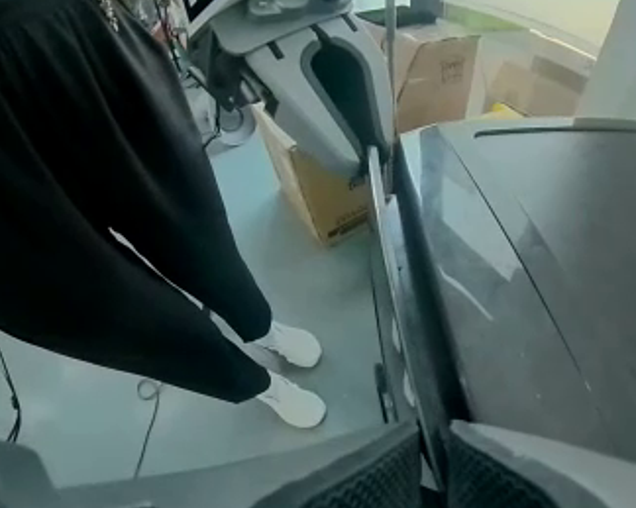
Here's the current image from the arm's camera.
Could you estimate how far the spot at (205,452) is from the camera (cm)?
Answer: 89.1 centimetres
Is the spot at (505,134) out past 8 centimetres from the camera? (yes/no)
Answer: yes
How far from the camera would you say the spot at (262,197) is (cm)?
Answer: 155.3 centimetres
